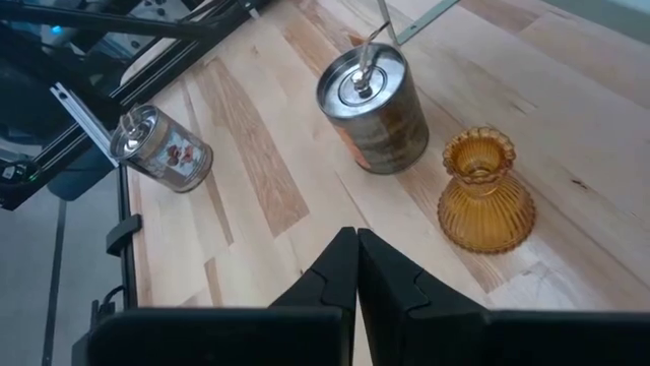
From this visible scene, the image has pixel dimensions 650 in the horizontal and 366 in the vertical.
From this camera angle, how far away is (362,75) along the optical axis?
25.8cm

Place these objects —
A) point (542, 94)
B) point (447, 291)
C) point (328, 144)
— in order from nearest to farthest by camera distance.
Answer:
point (447, 291) → point (542, 94) → point (328, 144)

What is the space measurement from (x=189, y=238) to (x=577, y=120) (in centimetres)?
40.0

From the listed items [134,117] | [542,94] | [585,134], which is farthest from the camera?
[134,117]

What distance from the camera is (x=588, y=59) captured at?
278mm

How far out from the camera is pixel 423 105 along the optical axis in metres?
0.33

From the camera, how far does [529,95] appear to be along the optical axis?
0.29 metres

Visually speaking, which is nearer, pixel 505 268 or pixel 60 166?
pixel 505 268

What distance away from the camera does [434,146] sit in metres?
0.30

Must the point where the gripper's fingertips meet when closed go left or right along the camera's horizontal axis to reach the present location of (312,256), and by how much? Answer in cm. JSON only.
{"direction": "left", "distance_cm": 2.3}

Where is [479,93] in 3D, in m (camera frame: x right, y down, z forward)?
(0.145, -0.086, 0.308)

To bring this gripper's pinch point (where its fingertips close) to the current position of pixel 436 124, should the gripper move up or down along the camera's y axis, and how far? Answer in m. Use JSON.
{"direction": "up", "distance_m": 0.076}

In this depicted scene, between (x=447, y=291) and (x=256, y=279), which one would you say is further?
(x=256, y=279)

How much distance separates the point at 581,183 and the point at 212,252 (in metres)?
0.34

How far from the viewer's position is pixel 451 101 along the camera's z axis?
31.8 cm

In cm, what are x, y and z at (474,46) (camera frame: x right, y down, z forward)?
(15.3, -14.2, 33.6)

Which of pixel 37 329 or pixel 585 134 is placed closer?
pixel 585 134

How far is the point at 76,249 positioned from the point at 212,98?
190.3 cm

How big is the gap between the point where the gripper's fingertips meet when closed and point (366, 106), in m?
0.16

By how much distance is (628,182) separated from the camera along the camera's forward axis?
0.23 m

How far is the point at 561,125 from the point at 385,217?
0.523 ft

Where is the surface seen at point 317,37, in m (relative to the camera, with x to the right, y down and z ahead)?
(-0.012, -0.205, 0.457)

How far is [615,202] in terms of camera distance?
22.5cm

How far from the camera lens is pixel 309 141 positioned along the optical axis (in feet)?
1.23

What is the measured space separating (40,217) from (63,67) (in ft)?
7.58

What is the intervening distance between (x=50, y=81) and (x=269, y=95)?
36.0 cm

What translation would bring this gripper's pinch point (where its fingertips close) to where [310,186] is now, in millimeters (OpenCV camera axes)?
(-27, -16, 237)
